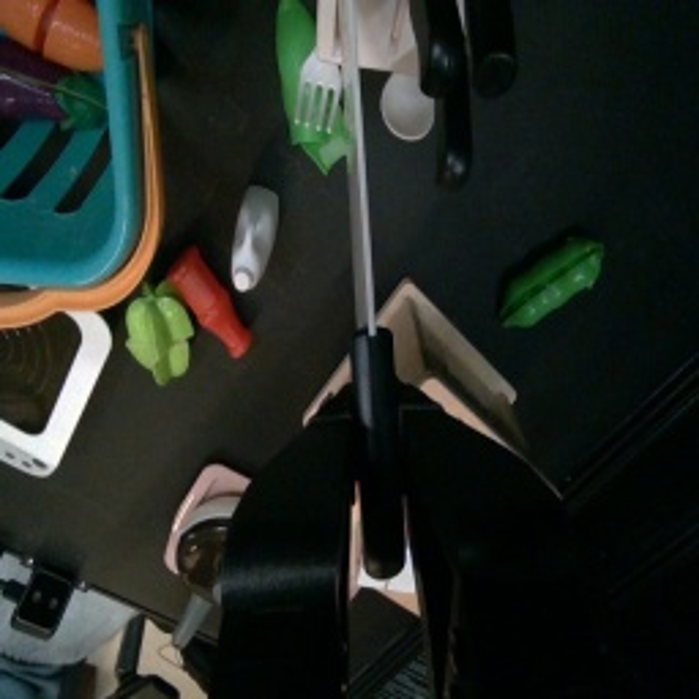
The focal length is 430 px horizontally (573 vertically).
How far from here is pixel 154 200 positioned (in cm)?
20.9

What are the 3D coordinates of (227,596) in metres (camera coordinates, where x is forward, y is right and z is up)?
(0.071, -0.020, -0.031)

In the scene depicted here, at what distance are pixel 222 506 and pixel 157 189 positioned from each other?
0.295 metres

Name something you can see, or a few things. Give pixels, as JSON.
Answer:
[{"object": "cleaver", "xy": [356, 249]}]

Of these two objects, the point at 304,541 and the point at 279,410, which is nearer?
the point at 304,541

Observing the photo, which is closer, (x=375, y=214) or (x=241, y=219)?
(x=241, y=219)

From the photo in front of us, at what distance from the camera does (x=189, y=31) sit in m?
0.283

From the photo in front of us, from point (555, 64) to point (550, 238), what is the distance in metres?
0.102

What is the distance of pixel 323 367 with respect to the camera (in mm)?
401

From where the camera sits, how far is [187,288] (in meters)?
0.331

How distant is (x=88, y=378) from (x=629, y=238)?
18.22 inches

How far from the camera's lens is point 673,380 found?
423mm

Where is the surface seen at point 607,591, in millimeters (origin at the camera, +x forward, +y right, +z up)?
(555, 335, -239)

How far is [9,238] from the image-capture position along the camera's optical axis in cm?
22.2

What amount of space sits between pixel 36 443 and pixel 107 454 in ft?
0.212

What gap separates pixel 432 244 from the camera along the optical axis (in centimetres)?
35.5

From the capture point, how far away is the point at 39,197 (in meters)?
0.246

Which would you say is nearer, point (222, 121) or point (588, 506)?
point (222, 121)
